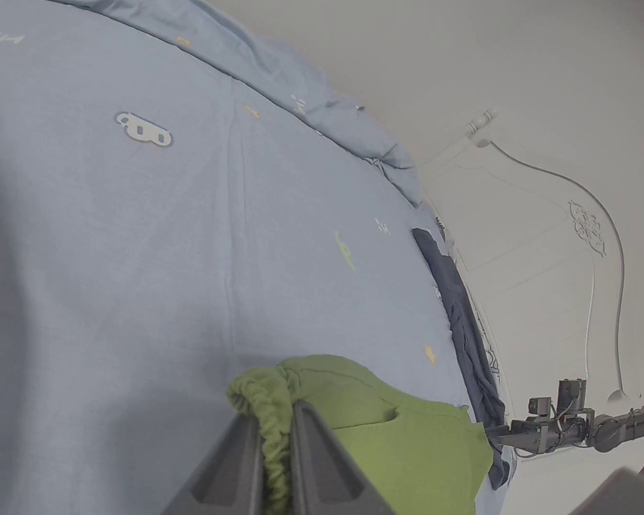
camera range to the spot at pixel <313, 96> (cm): 47.5
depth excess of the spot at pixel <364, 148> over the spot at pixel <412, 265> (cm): 13.4
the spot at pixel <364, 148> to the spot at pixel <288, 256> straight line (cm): 53.5
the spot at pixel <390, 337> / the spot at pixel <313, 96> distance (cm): 47.5
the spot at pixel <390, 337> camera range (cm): 28.9
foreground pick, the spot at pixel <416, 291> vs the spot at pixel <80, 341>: spot at pixel <80, 341>
